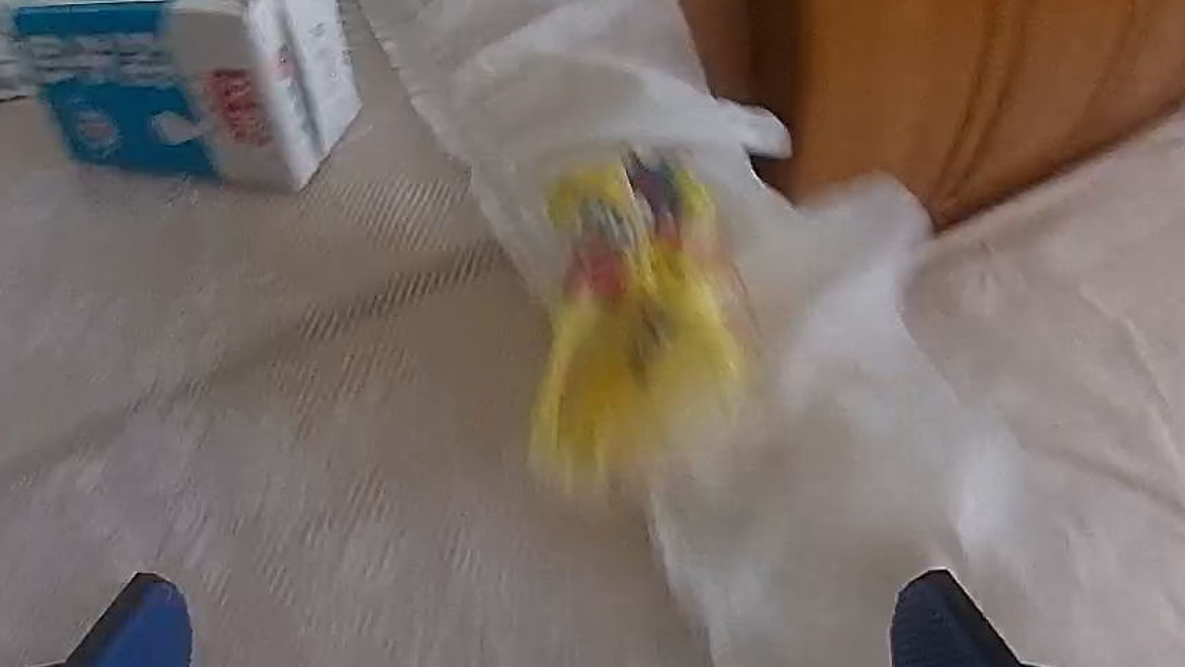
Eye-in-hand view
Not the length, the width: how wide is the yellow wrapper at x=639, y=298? Approximately 1.6 in.
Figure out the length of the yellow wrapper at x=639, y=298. Approximately 3.0 in.
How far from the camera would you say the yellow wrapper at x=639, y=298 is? Approximately 6.9 in.
